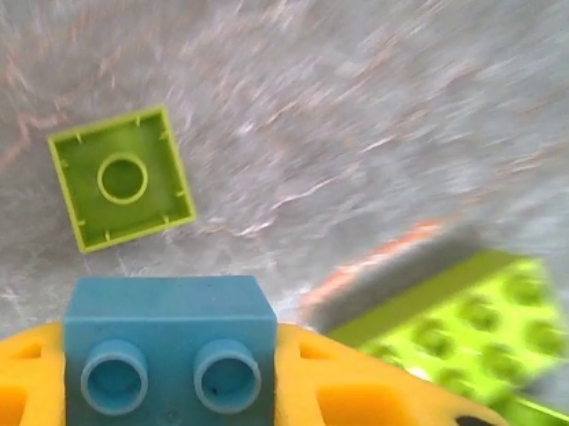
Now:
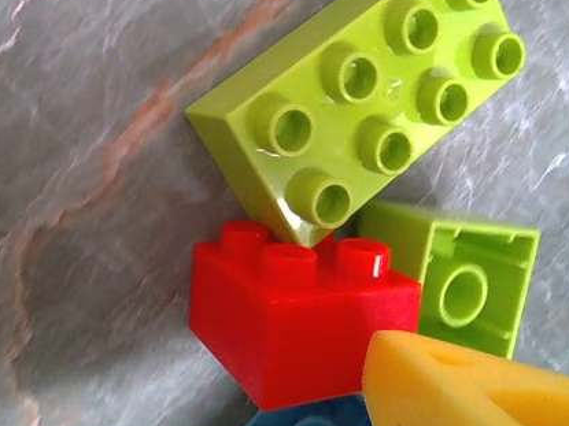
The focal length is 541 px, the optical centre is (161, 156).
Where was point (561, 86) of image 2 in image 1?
out of view
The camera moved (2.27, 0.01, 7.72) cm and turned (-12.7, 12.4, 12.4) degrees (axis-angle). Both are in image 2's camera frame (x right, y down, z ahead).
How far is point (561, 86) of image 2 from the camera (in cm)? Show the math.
In image 1: out of view, so can't triangulate
Depth ≈ 14.5 cm
